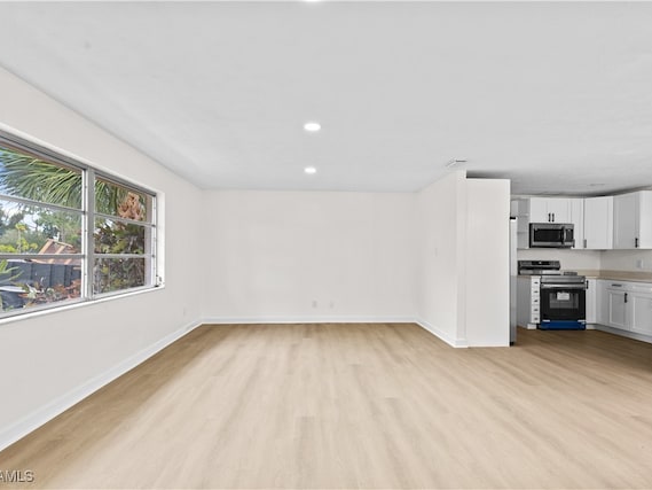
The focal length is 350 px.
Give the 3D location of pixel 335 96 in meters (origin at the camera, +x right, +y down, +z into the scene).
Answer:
(0.07, -1.09, 2.56)

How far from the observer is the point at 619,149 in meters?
3.88

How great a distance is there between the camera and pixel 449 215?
200 inches

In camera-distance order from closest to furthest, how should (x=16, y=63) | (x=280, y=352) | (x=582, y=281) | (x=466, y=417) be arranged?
(x=16, y=63), (x=466, y=417), (x=280, y=352), (x=582, y=281)

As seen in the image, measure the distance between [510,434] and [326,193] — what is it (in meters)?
4.89

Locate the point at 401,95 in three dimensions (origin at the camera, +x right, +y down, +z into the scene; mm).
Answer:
(555, -1096, 2556)

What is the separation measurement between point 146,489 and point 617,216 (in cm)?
776

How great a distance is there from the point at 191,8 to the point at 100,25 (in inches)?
21.4

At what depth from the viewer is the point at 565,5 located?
5.35ft

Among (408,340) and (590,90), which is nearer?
(590,90)

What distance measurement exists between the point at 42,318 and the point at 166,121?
1.86 meters

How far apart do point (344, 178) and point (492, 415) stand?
3.71 m

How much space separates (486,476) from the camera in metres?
2.05

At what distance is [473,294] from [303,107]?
3630 millimetres

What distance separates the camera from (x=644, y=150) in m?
3.93

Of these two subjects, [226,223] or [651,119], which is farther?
[226,223]

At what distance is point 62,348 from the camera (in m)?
2.78

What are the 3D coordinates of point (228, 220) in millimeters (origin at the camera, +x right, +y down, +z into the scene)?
(-1834, -452, 6480)

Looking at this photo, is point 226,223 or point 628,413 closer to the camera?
point 628,413

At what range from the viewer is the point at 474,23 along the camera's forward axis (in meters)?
1.76

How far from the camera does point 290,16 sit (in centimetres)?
170

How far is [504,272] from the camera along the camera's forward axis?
4.98 m

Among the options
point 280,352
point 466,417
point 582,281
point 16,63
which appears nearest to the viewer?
point 16,63
